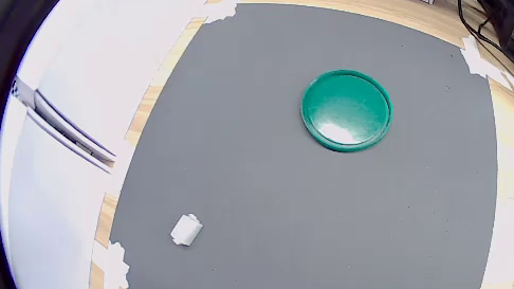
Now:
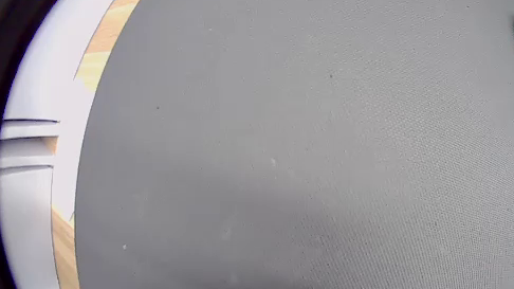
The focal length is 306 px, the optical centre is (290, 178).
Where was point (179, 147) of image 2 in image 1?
[164, 166]
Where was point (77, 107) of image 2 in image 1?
[127, 152]
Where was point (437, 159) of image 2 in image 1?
[231, 165]
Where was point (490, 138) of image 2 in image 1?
[257, 155]
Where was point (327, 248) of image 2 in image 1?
[198, 192]
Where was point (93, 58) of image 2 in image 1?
[133, 133]
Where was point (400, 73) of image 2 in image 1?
[223, 141]
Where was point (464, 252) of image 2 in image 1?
[245, 196]
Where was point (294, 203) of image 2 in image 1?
[190, 180]
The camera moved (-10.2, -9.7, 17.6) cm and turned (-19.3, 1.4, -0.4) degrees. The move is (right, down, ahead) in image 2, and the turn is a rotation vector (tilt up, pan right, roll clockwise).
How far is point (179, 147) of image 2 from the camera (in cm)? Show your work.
In image 1: (164, 166)
Lens distortion: too large to triangulate
Depth by eye ≈ 8.5 cm
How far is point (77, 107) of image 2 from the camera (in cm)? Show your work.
In image 1: (127, 152)
Lens distortion: too large to triangulate
Depth by eye ≈ 9.0 cm
